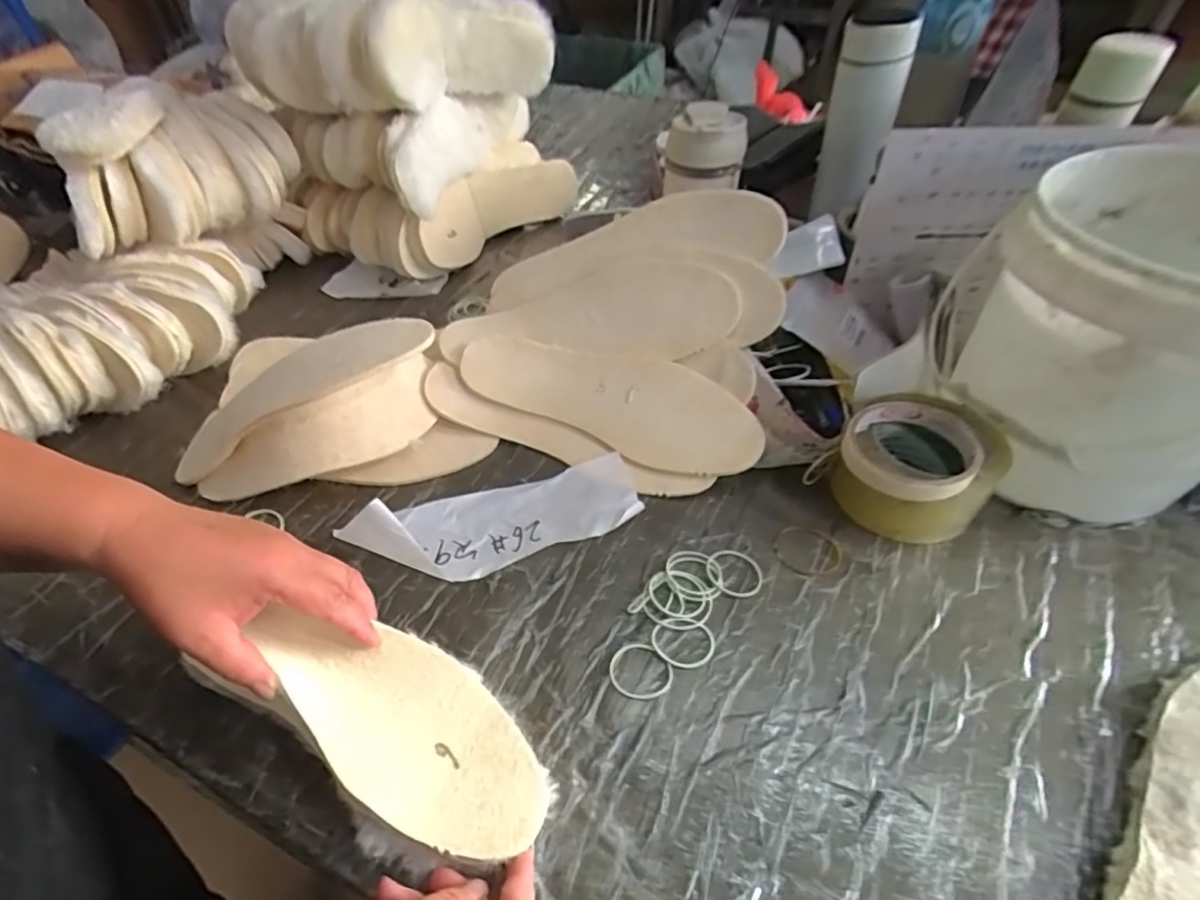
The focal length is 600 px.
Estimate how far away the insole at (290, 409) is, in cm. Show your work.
Edges: (175, 471), (424, 399)
Actual size ~ 21.3 cm
Apparent size = sqrt((424 - 175)**2 + (471 - 399)**2) = 259 px
Depth = focal length * actual size / apparent size = 600 * 21.3 / 259 = 49.3 cm
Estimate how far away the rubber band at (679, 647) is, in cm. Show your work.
Edges: (649, 643), (716, 643)
Actual size ~ 4.8 cm
Apparent size = 716 - 649 = 67 px
Depth = focal length * actual size / apparent size = 600 * 4.8 / 67 = 43.0 cm
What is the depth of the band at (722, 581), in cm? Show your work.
Edges: (712, 571), (762, 571)
Actual size ~ 3.7 cm
Apparent size = 762 - 712 = 50 px
Depth = focal length * actual size / apparent size = 600 * 3.7 / 50 = 44.4 cm
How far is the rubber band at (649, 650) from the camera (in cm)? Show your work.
Edges: (607, 671), (673, 671)
Actual size ~ 4.5 cm
Apparent size = 673 - 607 = 66 px
Depth = focal length * actual size / apparent size = 600 * 4.5 / 66 = 40.9 cm
